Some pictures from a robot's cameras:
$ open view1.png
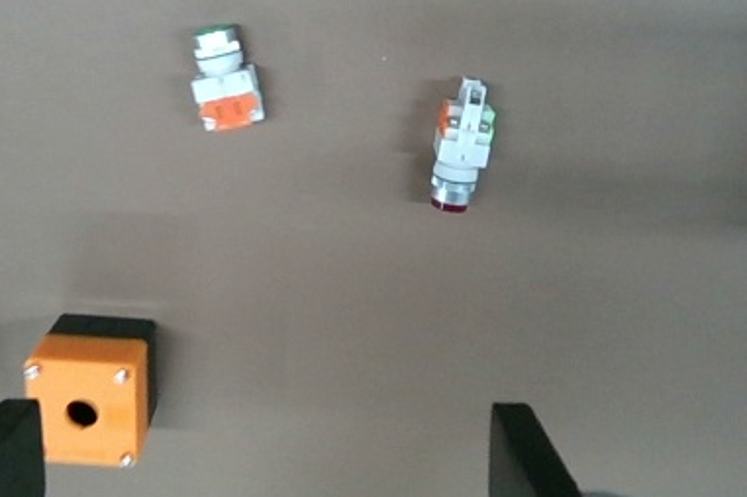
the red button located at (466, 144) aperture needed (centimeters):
3.6
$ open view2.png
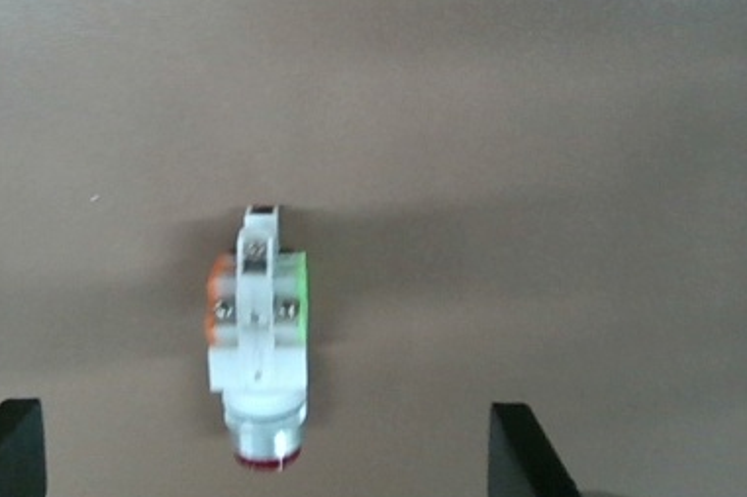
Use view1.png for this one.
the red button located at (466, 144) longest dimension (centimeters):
8.4
